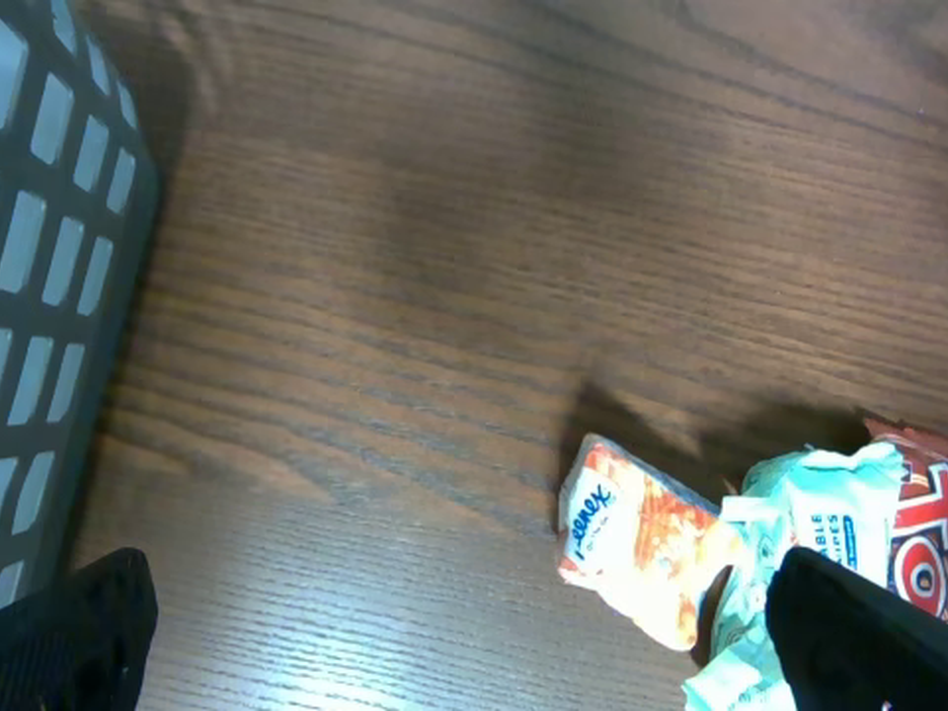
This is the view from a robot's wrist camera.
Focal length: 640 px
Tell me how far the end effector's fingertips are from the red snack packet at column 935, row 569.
Distance from the claw tips to the red snack packet at column 935, row 569 is estimated at 23.5 cm.
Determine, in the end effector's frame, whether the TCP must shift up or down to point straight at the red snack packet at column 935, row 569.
For pointing at the red snack packet at column 935, row 569, the required vertical shift in the gripper's own frame is down.
